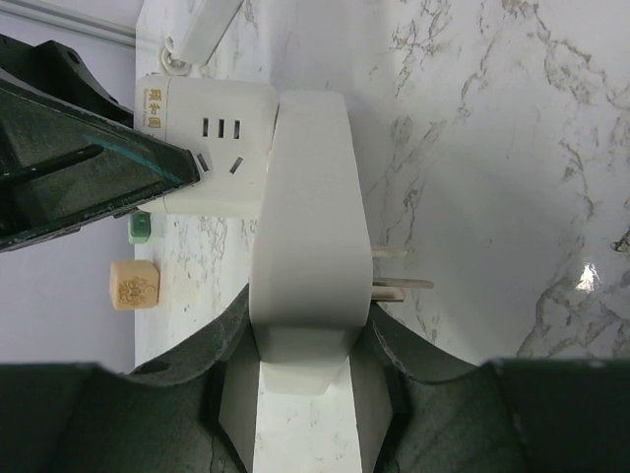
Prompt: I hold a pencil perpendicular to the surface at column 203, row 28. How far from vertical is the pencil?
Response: about 89°

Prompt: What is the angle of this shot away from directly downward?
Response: about 56°

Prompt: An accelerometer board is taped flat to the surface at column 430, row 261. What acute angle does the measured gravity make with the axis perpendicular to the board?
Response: about 0°

